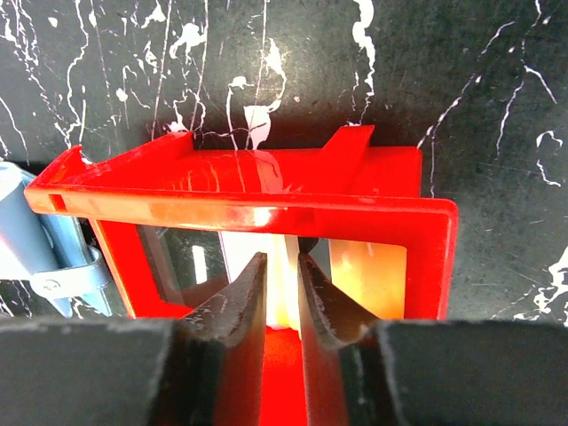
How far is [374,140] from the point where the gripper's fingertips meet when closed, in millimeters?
65

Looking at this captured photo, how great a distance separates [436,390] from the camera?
30 mm

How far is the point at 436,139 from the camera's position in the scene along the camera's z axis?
14.1 centimetres

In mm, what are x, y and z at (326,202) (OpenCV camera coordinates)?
(10, -4, 90)

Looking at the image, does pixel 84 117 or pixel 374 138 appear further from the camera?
pixel 84 117

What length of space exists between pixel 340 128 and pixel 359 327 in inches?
3.93

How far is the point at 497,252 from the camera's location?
154 millimetres

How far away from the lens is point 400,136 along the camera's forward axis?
0.476 feet

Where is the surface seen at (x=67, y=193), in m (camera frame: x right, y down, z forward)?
(-0.074, -0.008, 0.116)

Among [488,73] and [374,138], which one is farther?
[374,138]

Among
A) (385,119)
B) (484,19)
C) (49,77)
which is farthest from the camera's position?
(49,77)

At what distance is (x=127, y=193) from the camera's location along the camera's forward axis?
0.110 metres

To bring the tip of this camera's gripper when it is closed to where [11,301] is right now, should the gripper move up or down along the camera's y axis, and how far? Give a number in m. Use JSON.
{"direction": "down", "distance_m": 0.068}

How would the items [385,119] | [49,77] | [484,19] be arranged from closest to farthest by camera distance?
[484,19] → [385,119] → [49,77]

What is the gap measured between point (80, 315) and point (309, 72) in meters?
0.304

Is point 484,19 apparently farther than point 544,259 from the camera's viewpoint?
No

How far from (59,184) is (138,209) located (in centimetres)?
3.5

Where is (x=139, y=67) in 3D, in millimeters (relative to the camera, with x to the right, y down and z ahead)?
(-74, -75, 173)

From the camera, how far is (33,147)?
9.04 inches

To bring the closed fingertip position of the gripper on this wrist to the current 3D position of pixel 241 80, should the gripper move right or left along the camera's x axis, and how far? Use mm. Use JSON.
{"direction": "left", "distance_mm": 19}

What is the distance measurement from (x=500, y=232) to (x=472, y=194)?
21mm

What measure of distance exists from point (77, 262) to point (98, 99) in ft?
0.358

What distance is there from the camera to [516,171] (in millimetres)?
136

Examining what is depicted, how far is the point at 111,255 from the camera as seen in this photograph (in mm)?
160

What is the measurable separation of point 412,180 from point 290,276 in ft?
0.240

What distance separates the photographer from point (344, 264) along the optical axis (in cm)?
15.2

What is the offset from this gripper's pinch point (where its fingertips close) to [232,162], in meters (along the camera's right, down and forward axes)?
(-0.023, -0.043, 0.005)
